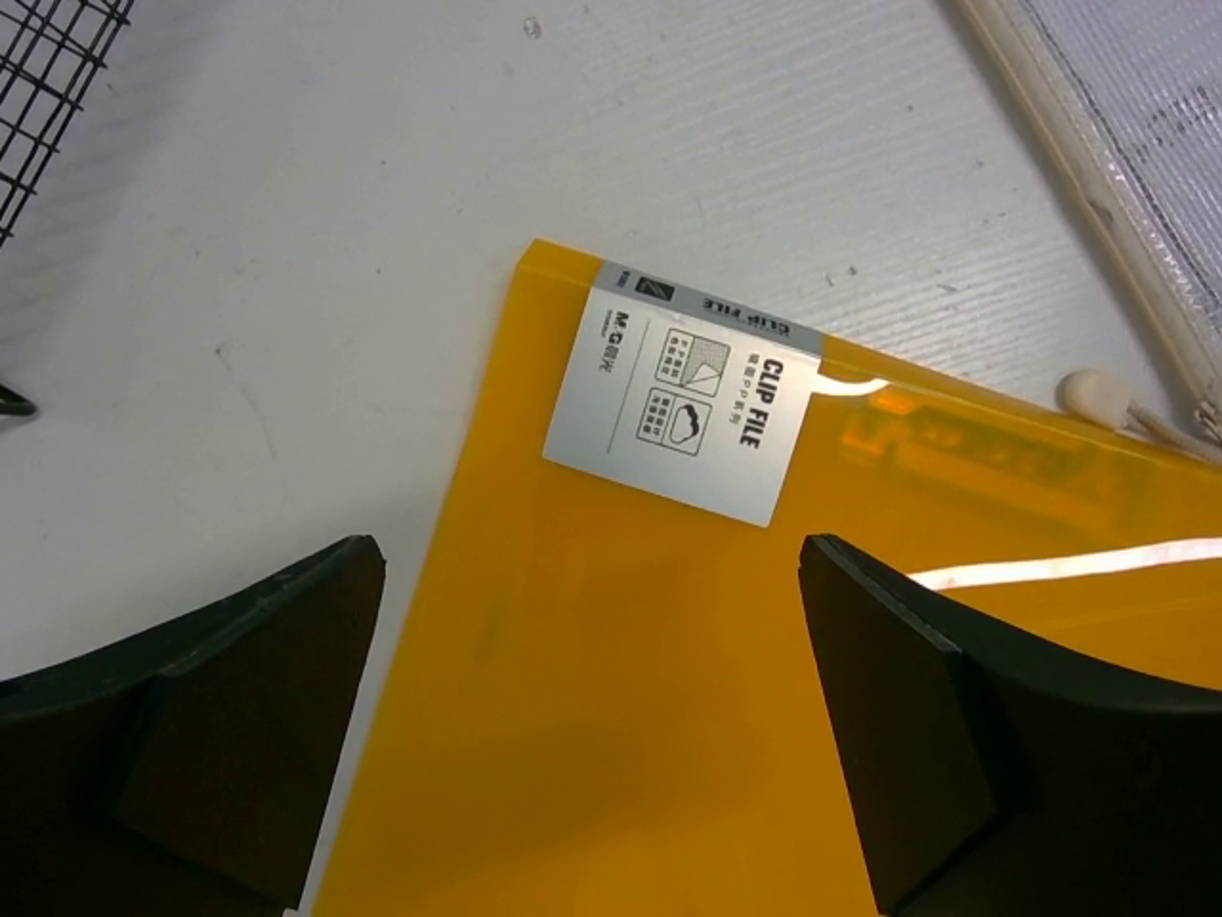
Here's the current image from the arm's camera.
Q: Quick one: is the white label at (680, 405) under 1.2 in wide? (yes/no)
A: no
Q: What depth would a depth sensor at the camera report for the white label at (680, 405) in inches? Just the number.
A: 8.5
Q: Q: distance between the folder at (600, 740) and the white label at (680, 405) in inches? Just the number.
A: 4.1
